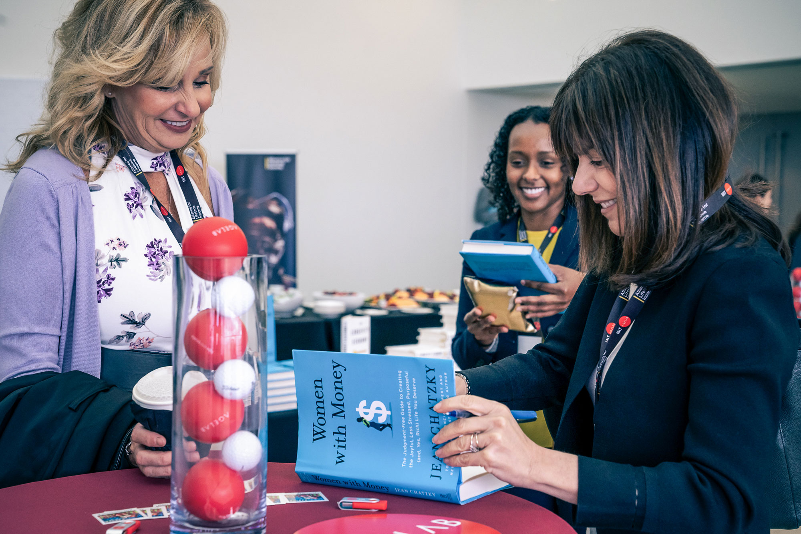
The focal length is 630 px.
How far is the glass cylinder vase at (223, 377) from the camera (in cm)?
81.5
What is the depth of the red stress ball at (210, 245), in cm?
82.4
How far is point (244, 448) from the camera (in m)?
0.819
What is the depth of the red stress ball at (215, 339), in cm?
80.9
